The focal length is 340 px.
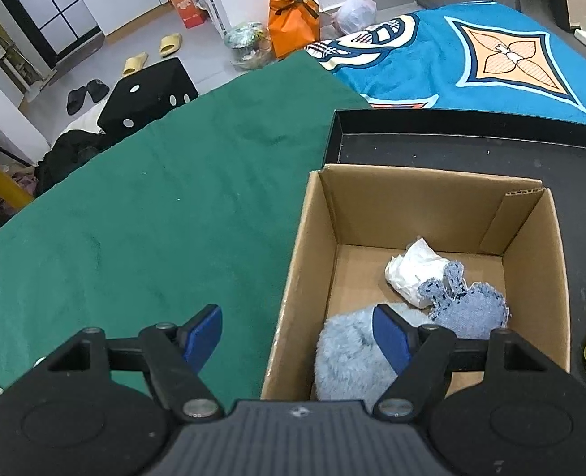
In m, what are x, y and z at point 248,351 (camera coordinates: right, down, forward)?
(-0.037, 0.095, 0.267)

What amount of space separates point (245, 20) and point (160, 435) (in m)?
1.434

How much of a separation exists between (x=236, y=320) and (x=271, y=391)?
13.6cm

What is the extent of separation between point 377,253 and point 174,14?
7.648 feet

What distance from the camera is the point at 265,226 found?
0.321 metres

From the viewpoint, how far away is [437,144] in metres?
0.312

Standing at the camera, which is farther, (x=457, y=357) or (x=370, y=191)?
(x=370, y=191)

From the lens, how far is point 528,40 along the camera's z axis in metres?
0.348

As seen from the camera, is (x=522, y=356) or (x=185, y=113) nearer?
(x=522, y=356)

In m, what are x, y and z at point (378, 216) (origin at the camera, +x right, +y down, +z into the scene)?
(0.061, -0.015, 0.232)

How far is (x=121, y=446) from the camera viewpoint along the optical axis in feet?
0.147

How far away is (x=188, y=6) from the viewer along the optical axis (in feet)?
4.824

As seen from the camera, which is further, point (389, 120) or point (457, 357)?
point (389, 120)

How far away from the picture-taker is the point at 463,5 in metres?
0.422

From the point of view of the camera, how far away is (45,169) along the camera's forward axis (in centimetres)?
91.0

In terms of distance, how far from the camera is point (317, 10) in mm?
1035

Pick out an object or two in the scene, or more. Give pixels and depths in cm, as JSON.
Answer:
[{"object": "green cloth", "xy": [146, 223], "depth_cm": 36.3}, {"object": "blue patterned blanket", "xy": [505, 53], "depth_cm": 34.8}]

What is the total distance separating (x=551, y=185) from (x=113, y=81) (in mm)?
1972
